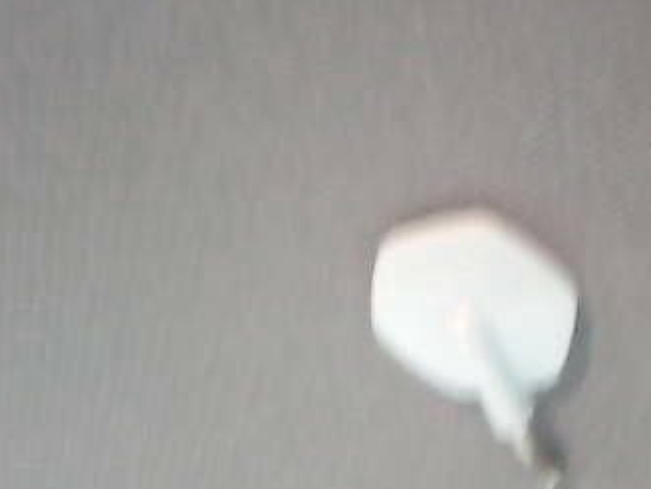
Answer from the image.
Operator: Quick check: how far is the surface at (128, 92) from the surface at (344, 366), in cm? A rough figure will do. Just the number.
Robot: 5
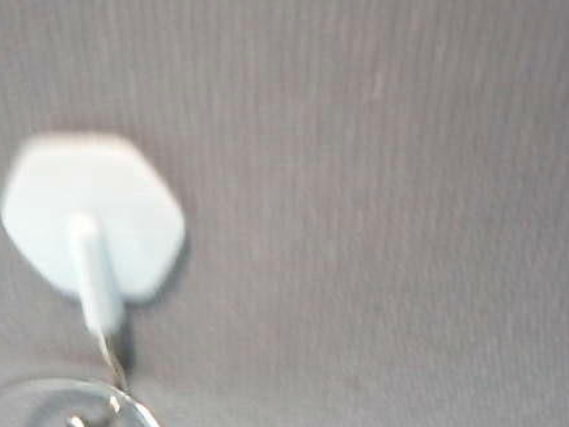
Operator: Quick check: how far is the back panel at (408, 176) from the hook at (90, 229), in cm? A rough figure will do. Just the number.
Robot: 5
